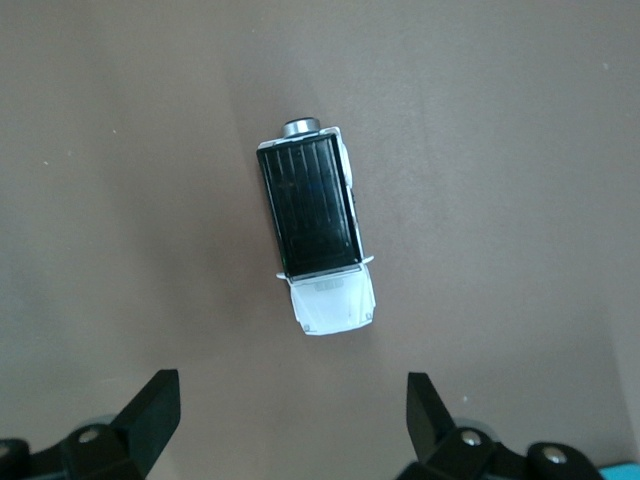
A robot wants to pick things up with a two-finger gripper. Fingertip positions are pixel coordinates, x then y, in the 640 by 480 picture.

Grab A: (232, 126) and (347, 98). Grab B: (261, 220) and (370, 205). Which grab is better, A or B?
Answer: B

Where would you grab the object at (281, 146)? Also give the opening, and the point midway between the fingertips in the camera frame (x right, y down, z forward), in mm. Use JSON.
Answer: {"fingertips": [[265, 238], [372, 216]], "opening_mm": 69, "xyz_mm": [-2, -9, 244]}

